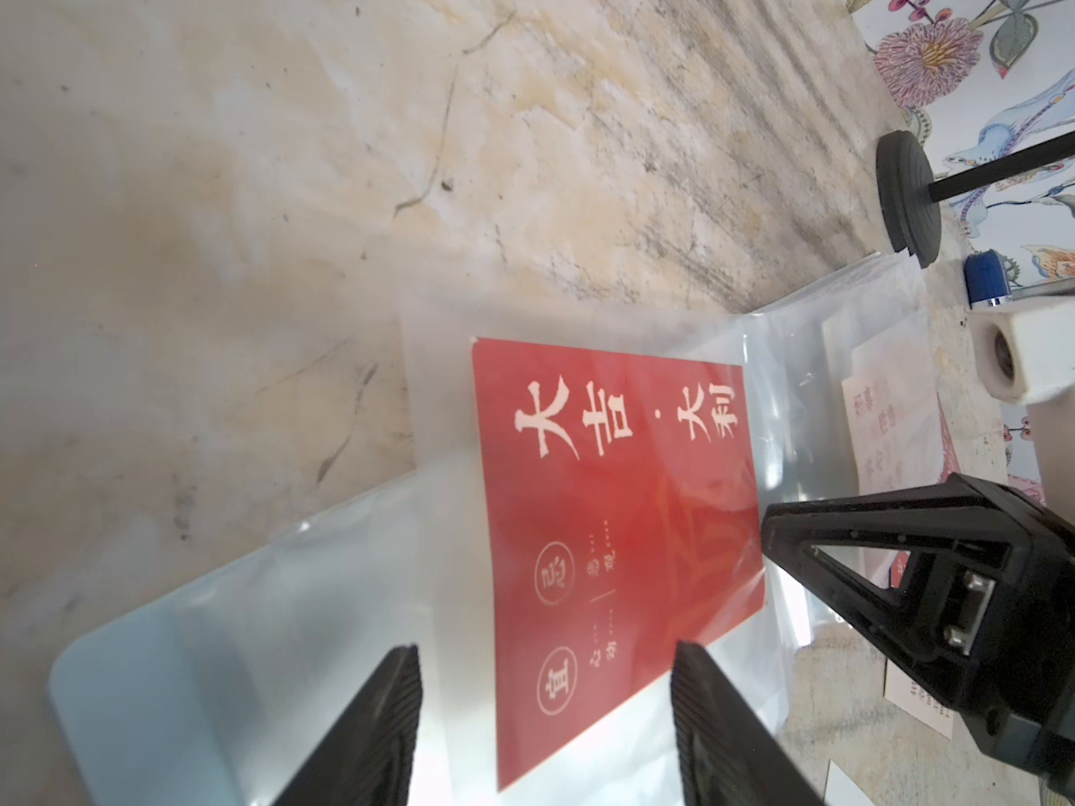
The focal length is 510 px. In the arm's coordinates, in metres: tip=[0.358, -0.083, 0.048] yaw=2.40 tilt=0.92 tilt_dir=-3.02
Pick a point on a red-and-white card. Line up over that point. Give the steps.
Red-and-white card: pixel (619, 478)
Going straight down, the gripper lands at: (447, 633)
Error right in the picture ≈ 0.055 m
Error up in the picture ≈ 0.036 m
Picture right, in the arm's axes = (cos(yaw), sin(yaw)) = (cos(2.40), sin(2.40)) = (-0.737, 0.675)
Picture up, in the arm's axes = (-sin(yaw), cos(yaw)) = (-0.675, -0.737)
Move = error right · picture right + error up · picture up = 0.055 · (-0.737, 0.675) + 0.036 · (-0.675, -0.737) = (-0.065, 0.011) m
New position = tip + move = (0.358, -0.083) + (-0.065, 0.011) = (0.293, -0.072) m
Length of the move = √((-0.065)² + 0.011²) = 0.066 m
Already lined up (within 0.02 m)? 0.066 ≥ 0.02, so no
